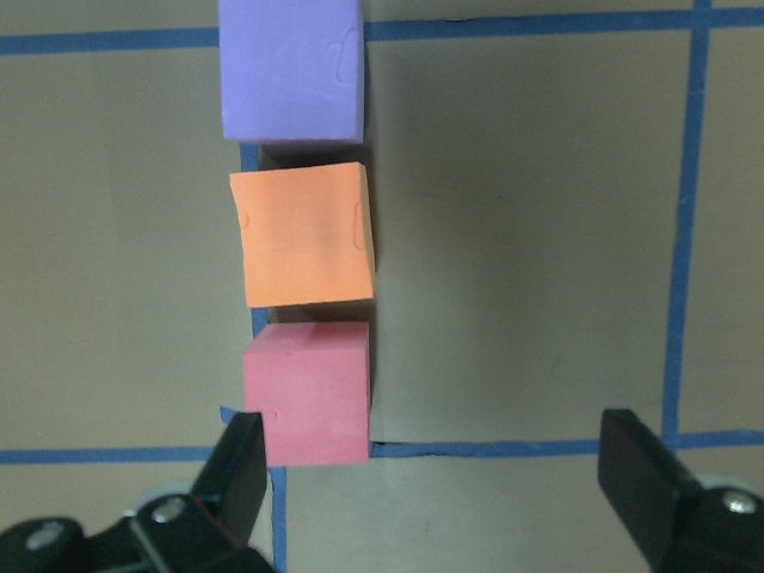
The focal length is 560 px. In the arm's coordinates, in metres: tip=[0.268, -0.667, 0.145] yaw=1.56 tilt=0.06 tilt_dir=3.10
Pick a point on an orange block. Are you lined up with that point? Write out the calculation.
Orange block: pixel (303, 217)
Where the gripper would land: (417, 310)
Offset right in the image ≈ -0.053 m
Offset up in the image ≈ 0.054 m
Image right, in the arm's axes = (cos(yaw), sin(yaw)) = (cos(1.56), sin(1.56)) = (0.011, 1.000)
Image up, in the arm's axes = (-sin(yaw), cos(yaw)) = (-1.000, 0.011)
Move = offset right × image right + offset up × image up = -0.053 × (0.011, 1.000) + 0.054 × (-1.000, 0.011) = (-0.055, -0.052) m
Target = tip + move = (0.268, -0.667) + (-0.055, -0.052) = (0.213, -0.719) m
Length of the move = √((-0.055)² + (-0.052)²) = 0.076 m
Lined up (within 0.02 m)? 0.076 ≥ 0.02, so no
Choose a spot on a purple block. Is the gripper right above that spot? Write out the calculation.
Purple block: pixel (290, 53)
Where the gripper would land: (417, 310)
Offset right in the image ≈ -0.054 m
Offset up in the image ≈ 0.124 m
Image right, in the arm's axes = (cos(yaw), sin(yaw)) = (cos(1.56), sin(1.56)) = (0.011, 1.000)
Image up, in the arm's axes = (-sin(yaw), cos(yaw)) = (-1.000, 0.011)
Move = offset right × image right + offset up × image up = -0.054 × (0.011, 1.000) + 0.124 × (-1.000, 0.011) = (-0.125, -0.053) m
Target = tip + move = (0.268, -0.667) + (-0.125, -0.053) = (0.143, -0.720) m
Length of the move = √((-0.125)² + (-0.053)²) = 0.136 m
Lined up (within 0.02 m)? 0.136 ≥ 0.02, so no
